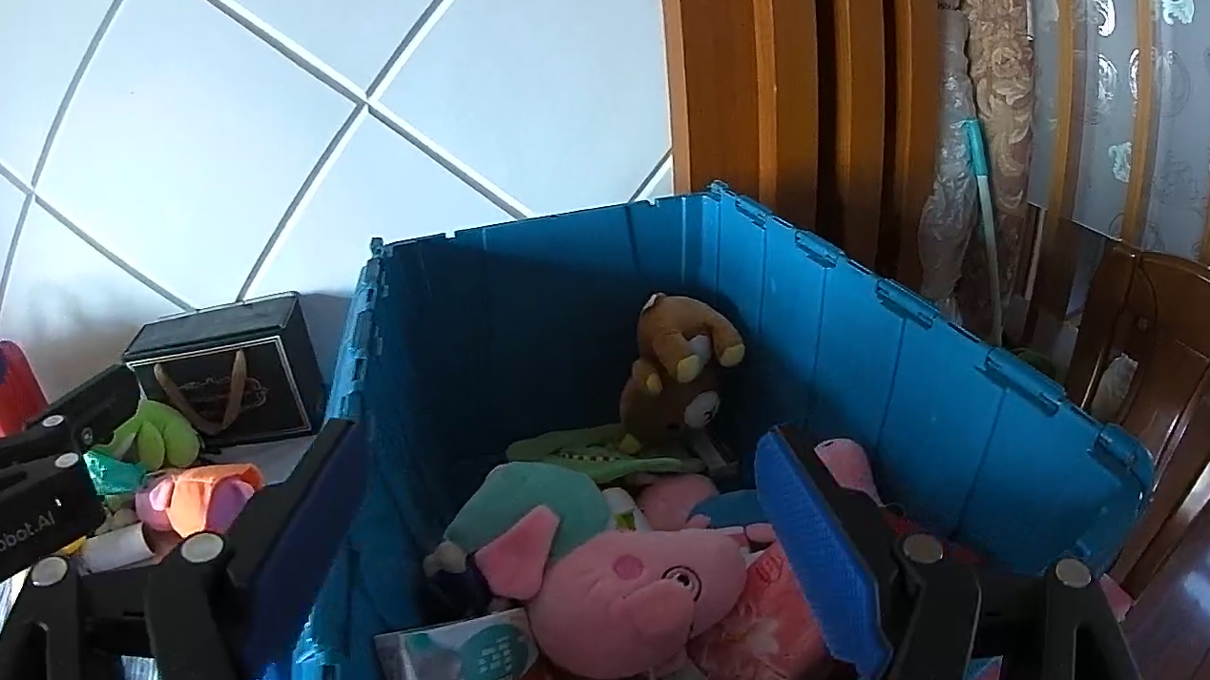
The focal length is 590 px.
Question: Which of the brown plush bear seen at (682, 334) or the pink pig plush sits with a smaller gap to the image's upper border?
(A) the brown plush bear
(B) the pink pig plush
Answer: A

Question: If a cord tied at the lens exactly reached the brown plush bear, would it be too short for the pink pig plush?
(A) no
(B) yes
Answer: A

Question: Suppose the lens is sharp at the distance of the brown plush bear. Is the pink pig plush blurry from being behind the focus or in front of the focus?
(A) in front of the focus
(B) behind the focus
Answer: A

